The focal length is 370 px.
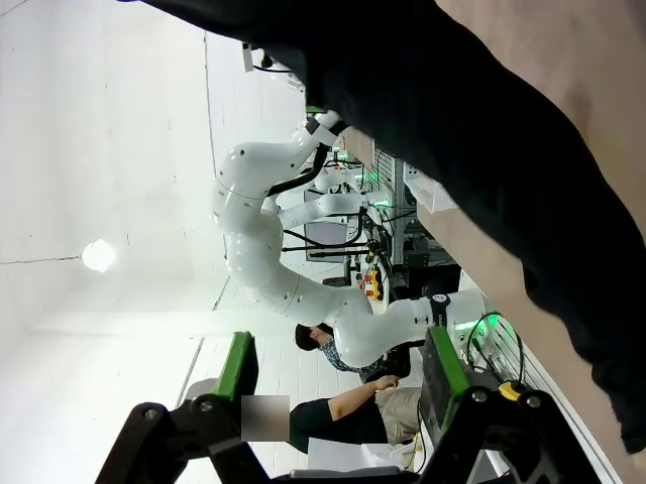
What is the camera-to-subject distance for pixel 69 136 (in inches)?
139.21

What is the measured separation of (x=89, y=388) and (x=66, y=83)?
343.6 centimetres

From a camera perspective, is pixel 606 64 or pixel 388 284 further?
pixel 388 284

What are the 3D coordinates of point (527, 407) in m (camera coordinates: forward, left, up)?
(0.085, -0.057, -0.045)

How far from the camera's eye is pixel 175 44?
3627 millimetres

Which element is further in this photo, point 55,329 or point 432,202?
point 55,329

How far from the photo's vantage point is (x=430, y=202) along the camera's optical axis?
2.328 ft

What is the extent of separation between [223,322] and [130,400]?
1451 mm

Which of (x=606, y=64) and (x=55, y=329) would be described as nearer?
(x=606, y=64)

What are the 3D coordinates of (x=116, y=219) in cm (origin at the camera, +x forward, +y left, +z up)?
(411.8, 263.2, 34.4)

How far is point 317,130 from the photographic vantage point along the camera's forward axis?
2.109 ft

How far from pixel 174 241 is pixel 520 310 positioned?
4589 millimetres

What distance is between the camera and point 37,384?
2.53 m

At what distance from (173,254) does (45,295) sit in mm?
1818

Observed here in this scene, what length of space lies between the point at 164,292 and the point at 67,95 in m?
2.79

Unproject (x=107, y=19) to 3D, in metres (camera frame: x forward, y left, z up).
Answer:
(3.187, 2.569, 2.685)

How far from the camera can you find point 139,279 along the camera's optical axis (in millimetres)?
4466

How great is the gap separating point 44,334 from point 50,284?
0.75 metres

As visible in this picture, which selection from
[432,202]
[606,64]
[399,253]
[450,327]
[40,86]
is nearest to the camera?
[606,64]

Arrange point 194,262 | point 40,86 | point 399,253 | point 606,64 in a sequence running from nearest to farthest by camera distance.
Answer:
point 606,64 → point 399,253 → point 40,86 → point 194,262

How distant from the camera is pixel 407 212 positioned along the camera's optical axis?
1929 mm

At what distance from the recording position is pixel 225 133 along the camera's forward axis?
166.24 inches

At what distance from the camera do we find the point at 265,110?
4218mm
